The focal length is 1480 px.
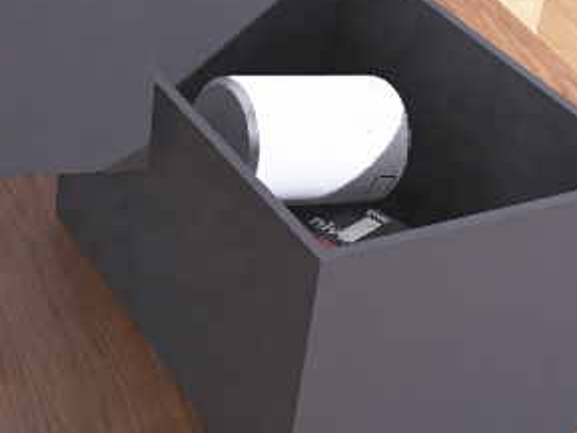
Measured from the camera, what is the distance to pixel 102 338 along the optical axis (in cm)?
87.8

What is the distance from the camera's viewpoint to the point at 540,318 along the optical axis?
784 mm

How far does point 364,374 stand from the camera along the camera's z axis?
739mm

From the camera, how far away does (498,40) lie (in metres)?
1.253

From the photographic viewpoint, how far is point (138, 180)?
843 millimetres

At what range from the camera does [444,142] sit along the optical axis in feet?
3.019

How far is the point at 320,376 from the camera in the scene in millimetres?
723

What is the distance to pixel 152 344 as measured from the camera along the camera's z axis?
87.3cm

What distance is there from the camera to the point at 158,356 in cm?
86.9
